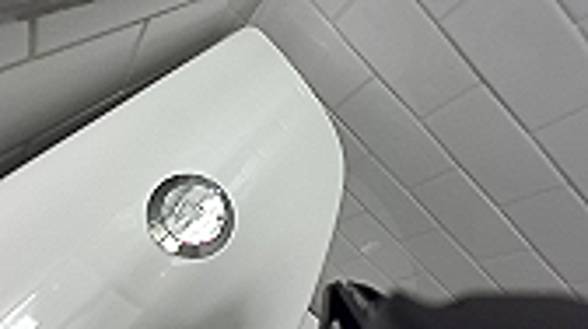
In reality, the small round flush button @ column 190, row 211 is 5.6 centimeters wide.
